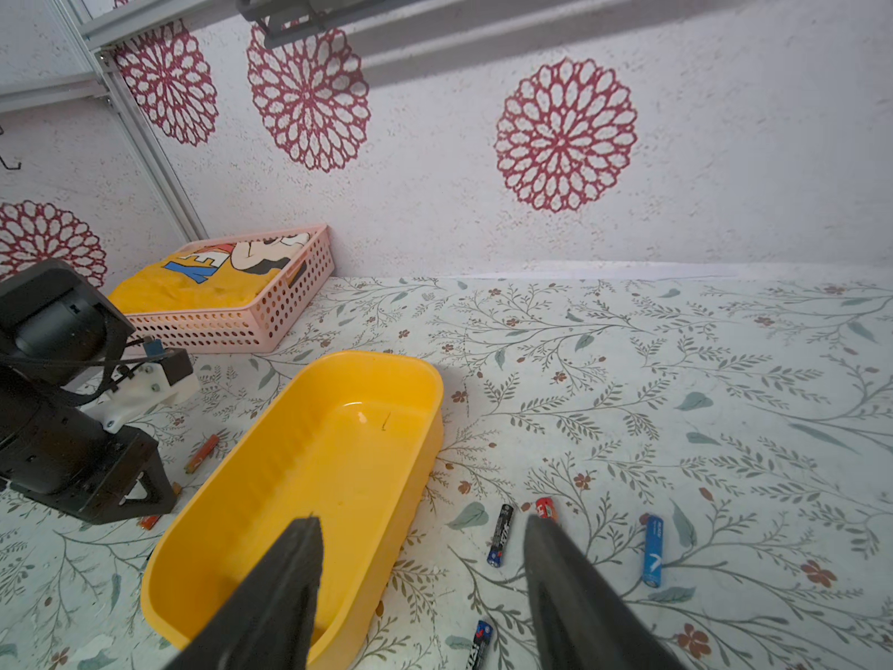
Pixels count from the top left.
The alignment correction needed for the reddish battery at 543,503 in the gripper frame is 3.6 inches to the right and 6.0 inches down.
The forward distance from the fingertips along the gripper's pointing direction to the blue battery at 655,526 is 4.5 inches.
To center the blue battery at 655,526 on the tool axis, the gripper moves 6.4 inches to the right and 5.7 inches down.
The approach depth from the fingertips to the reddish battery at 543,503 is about 5.5 inches.
